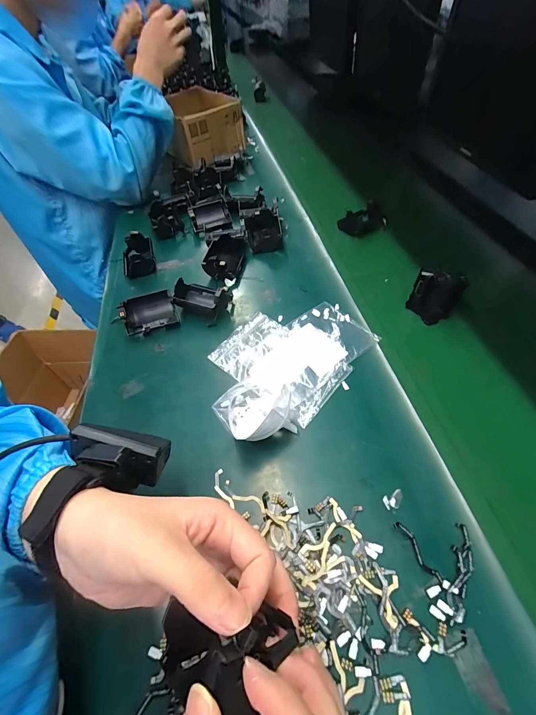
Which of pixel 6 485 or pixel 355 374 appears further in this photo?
pixel 355 374

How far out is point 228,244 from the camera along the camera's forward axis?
52.2 cm

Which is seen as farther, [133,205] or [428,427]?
[133,205]

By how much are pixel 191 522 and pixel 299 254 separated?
443 mm

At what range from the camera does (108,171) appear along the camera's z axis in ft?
2.033

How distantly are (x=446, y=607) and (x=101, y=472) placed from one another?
0.879ft

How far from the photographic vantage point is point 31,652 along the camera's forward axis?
180mm

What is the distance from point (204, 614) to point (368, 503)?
184 millimetres

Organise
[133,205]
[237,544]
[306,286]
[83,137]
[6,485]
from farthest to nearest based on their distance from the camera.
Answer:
[133,205] > [83,137] > [306,286] > [6,485] > [237,544]

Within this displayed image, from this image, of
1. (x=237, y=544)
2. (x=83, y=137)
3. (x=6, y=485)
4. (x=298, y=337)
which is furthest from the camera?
(x=83, y=137)

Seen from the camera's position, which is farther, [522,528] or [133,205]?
[133,205]

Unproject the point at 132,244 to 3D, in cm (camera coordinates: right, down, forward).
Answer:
(-23.1, -19.4, 53.9)

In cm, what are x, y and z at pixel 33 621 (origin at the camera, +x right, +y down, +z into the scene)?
(-14.2, 16.0, 19.1)

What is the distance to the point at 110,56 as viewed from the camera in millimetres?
1498

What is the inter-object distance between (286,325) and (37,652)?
13.95 inches

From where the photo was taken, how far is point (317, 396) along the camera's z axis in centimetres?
35.1

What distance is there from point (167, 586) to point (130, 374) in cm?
28.9

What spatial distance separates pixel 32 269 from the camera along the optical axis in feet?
7.609

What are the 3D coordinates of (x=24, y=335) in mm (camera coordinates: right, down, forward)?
(-823, -76, 1063)

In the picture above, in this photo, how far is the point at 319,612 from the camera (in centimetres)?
23.5

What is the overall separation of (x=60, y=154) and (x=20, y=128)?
0.223 ft

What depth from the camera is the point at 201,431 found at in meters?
0.344

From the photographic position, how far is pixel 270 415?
0.286 m
